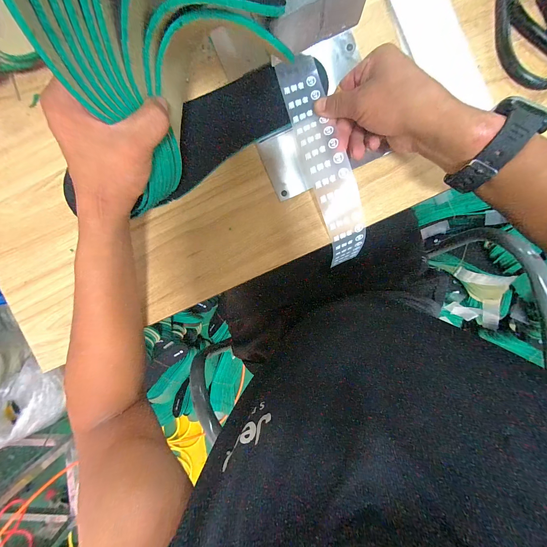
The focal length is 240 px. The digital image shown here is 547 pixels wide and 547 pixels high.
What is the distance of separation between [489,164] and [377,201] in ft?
0.33

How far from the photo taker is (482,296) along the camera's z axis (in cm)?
78.6

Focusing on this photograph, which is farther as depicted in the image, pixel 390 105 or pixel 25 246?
pixel 25 246

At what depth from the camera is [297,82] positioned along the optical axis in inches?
10.52

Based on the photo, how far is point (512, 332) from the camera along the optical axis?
807 mm

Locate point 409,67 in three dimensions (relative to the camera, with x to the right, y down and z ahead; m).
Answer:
(0.111, -0.169, 0.196)

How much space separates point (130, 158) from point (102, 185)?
0.03 m

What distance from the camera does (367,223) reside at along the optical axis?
0.28m

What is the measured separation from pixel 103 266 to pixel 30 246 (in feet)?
0.58

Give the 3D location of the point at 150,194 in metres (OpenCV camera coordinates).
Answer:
(-0.119, -0.076, 0.231)

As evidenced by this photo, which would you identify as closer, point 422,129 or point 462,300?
point 422,129

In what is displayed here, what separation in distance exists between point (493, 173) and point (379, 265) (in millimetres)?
276

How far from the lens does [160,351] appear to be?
0.85 m

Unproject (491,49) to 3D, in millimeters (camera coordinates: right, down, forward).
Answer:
(235, -241, 257)

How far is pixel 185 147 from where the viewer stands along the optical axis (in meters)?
0.27

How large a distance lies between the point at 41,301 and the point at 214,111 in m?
0.32

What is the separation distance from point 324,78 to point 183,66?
0.526 ft

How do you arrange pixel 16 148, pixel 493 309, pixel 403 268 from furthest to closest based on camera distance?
pixel 493 309, pixel 403 268, pixel 16 148

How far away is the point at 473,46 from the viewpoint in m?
0.26

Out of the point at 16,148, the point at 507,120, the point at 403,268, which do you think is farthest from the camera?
the point at 403,268

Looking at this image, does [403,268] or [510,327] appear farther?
[510,327]

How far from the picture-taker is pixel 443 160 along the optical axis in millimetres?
215

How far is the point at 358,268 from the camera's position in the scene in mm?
473
